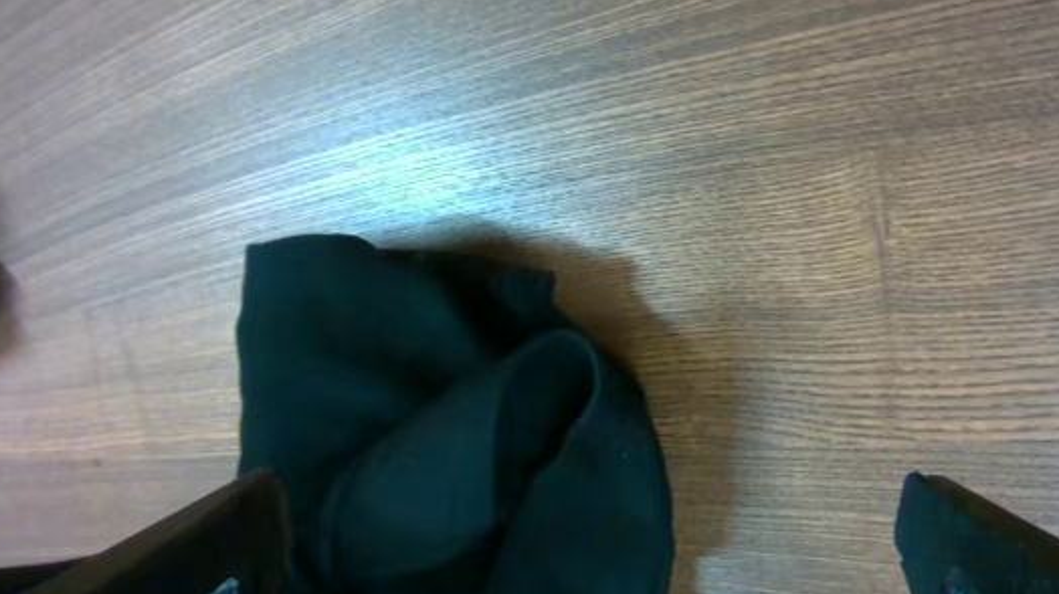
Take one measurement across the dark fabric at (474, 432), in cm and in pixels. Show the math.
Real span ≈ 16.4 cm
Edges: (241, 432), (653, 432)
Span in pixels = 653 − 241 = 412 px
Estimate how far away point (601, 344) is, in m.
0.271
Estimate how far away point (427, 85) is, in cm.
29.3
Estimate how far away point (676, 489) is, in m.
0.264
